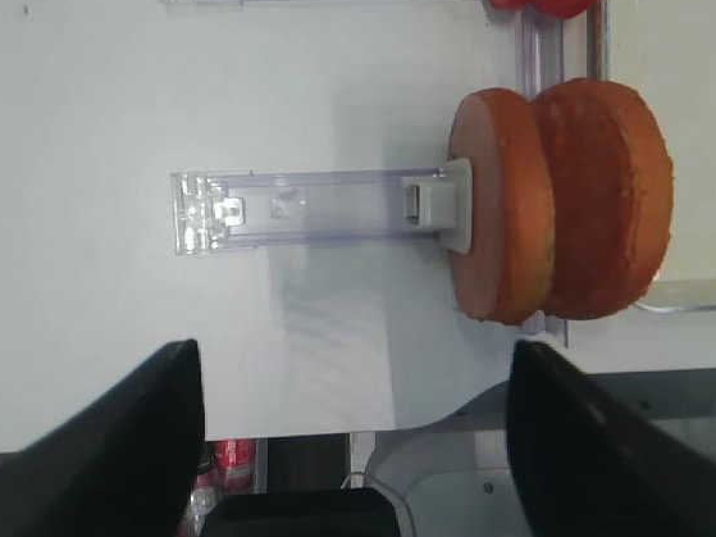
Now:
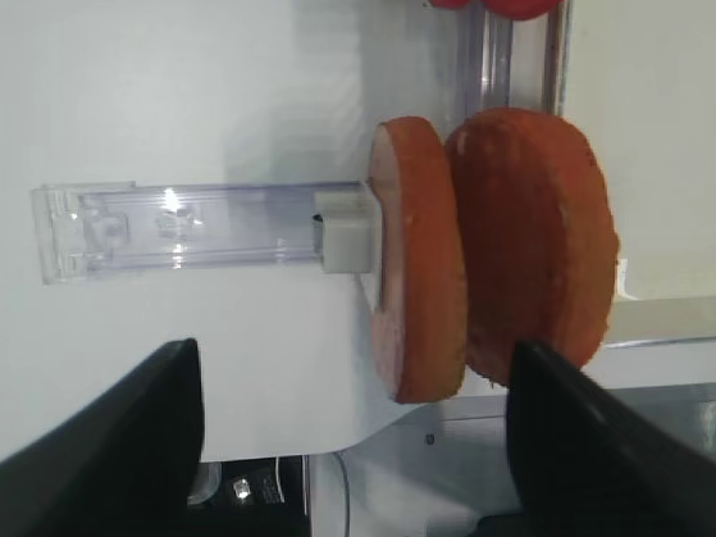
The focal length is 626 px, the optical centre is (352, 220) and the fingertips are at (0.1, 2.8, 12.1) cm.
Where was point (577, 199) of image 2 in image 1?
[634, 126]
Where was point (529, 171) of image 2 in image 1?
[592, 114]
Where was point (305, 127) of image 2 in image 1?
[393, 123]
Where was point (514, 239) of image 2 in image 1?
[582, 176]
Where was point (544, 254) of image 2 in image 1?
[611, 177]
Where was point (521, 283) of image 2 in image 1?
[592, 211]
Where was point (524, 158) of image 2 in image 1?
[587, 107]
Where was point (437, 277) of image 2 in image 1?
[530, 185]
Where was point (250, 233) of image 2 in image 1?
[346, 215]
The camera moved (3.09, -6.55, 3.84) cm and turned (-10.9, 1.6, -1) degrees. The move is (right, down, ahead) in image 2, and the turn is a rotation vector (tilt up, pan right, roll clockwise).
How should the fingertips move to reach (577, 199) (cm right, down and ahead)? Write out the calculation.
In image 1: (634, 126)
Lens distortion: small
Corrected for the turn = (634, 126) rotated by (10.9, -1.6, 1) degrees = (629, 6)
Disparity in y = 6 − 199 = -193 px
Pixels from centre = 6 − 220 = -214 px
Depth = (focal length × move down − pixels from centre × move ahead) / disparity = (626 × (-6.55) − (-214) × 3.84) / (-193) = (-4100.3 − (-821.76)) / (-193) = -3278.54 / (-193) = 17.0 cm
Right of the camera = (x − centre x) × depth / focal length = (577 − 352) × 17.0 / 626 = 6.1 cm
Down from the camera = (y − centre y) × depth / focal length = (199 − 220) × 17.0 / 626 = -0.6 cm
Offset = (right, down, depth) − fingertips = (6.1, -0.6, 17.0) − (0.1, 2.8, 12.1) = (6.0, -3.4, 4.9) cm
Between the fingers? no
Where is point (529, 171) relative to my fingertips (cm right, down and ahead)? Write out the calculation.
In image 1: (592, 114)
Lens distortion: small
Corrected for the turn = (592, 114) rotated by (10.9, -1.6, 1) degrees = (587, -8)
Disparity in y = -8 − 171 = -179 px
Pixels from centre = -8 − 220 = -228 px
Depth = (focal length × move down − pixels from centre × move ahead) / disparity = (626 × (-6.55) − (-228) × 3.84) / (-179) = (-4100.3 − (-875.52)) / (-179) = -3224.78 / (-179) = 18.0 cm
Right of the camera = (x − centre x) × depth / focal length = (529 − 352) × 18.0 / 626 = 5.1 cm
Down from the camera = (y − centre y) × depth / focal length = (171 − 220) × 18.0 / 626 = -1.4 cm
Offset = (right, down, depth) − fingertips = (5.1, -1.4, 18.0) − (0.1, 2.8, 12.1) = (5.0, -4.2, 5.9) cm
Between the fingers? no
